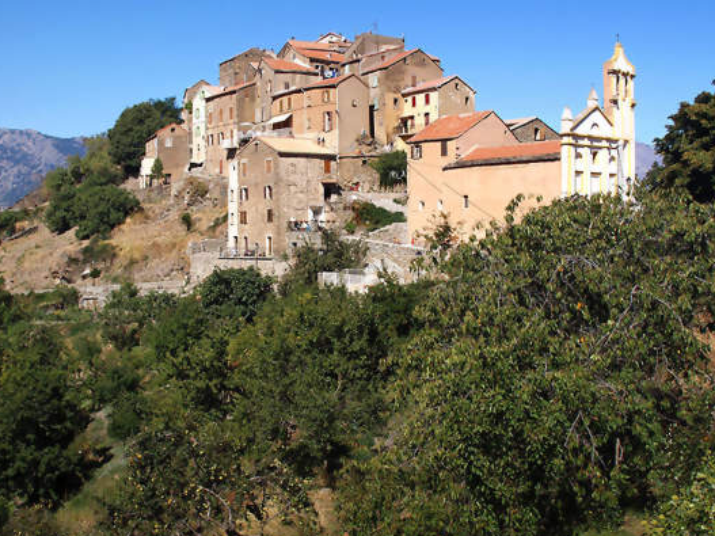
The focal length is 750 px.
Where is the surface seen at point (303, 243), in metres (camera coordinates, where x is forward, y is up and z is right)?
(39.63, 1.30, -2.87)

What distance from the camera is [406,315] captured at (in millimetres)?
26583

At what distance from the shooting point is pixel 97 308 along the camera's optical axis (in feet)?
162

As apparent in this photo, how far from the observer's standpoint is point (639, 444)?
53.0 ft

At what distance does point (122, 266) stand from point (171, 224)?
5330 millimetres

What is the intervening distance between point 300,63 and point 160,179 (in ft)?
63.1

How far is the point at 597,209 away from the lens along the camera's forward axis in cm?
1940

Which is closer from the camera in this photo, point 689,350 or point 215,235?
point 689,350

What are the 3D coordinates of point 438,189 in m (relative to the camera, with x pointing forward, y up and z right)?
(34.93, 3.67, 3.79)

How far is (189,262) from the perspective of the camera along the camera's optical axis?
5165 centimetres

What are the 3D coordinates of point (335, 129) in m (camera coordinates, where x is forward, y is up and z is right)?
(48.47, 8.99, -1.41)

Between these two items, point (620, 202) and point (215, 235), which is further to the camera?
point (215, 235)

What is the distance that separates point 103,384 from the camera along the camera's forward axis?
3420cm

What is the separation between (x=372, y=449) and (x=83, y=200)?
2052 inches

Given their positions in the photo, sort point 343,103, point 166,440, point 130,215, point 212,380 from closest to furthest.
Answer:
1. point 166,440
2. point 212,380
3. point 343,103
4. point 130,215

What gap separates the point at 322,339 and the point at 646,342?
11879 mm

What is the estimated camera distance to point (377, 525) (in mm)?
15532

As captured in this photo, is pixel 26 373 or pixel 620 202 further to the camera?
pixel 26 373

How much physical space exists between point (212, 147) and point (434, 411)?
2067 inches

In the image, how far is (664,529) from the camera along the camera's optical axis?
11.8m

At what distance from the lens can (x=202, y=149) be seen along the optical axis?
66423 mm

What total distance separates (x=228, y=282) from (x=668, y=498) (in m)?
26.9

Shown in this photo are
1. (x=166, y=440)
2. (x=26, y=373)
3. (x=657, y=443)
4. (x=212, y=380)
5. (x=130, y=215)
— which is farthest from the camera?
(x=130, y=215)
